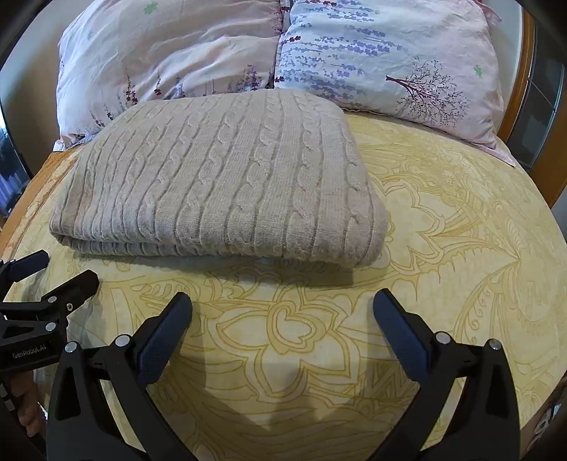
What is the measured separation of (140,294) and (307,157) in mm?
130

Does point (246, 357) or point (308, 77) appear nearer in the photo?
point (246, 357)

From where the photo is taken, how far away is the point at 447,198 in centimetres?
15.8

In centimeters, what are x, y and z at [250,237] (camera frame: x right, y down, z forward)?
(-1.5, 0.3, 9.7)

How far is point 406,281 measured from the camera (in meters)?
0.112

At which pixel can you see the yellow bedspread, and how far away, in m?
(443, 220), 0.141 m

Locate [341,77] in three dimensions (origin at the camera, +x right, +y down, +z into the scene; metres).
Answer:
(0.074, -0.194, 0.220)

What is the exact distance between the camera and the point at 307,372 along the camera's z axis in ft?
0.281

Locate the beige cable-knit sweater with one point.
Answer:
(227, 177)

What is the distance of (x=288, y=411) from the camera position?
0.239ft

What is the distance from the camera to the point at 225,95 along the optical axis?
0.176 m

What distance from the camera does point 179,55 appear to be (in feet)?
0.715

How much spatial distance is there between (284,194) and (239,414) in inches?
4.26

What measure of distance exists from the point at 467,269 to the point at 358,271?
0.088 meters

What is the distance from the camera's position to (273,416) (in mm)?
71

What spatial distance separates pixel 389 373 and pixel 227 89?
1.149ft

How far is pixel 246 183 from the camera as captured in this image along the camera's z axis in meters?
0.108

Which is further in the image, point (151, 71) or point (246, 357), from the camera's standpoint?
point (151, 71)

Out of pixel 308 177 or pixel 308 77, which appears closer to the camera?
pixel 308 177
